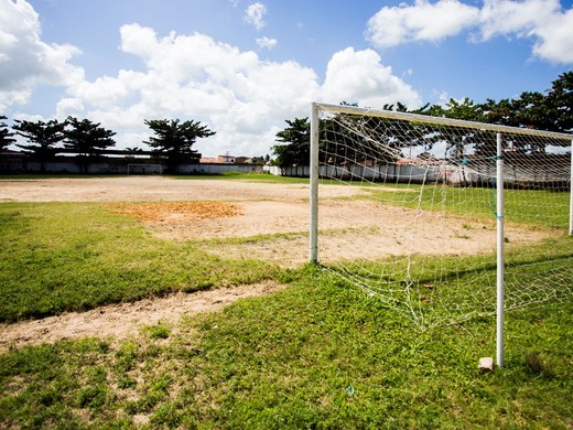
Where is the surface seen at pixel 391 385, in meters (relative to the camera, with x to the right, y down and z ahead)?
(0.87, 1.39, 2.60)

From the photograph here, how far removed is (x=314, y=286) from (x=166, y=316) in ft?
6.41

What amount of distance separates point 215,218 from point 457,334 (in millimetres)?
8372

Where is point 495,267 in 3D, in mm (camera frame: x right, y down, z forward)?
(3728, 934, 5463)

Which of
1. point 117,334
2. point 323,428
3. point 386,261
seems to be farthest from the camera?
point 386,261

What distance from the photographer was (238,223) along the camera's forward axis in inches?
386

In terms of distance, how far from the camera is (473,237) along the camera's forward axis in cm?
796

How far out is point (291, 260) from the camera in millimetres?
6009

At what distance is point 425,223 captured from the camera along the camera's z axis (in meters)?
10.1

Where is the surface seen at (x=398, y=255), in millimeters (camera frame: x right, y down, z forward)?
(2281, 815, 6409)

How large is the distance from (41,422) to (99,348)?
0.91 m

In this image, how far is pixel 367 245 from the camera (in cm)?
728

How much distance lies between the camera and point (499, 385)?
249 centimetres

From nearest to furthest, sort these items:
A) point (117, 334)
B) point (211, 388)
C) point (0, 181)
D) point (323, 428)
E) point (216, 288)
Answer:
1. point (323, 428)
2. point (211, 388)
3. point (117, 334)
4. point (216, 288)
5. point (0, 181)

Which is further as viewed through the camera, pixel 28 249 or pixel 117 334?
pixel 28 249

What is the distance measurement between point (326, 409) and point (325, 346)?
83 centimetres

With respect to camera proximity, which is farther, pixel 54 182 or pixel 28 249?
pixel 54 182

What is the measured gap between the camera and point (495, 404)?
2306 mm

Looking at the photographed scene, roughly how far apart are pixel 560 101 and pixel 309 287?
3056 centimetres

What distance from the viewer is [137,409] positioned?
2505 mm

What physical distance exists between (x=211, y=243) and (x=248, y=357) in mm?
4488

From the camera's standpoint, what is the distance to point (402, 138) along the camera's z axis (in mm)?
9178

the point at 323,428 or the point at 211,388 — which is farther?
the point at 211,388
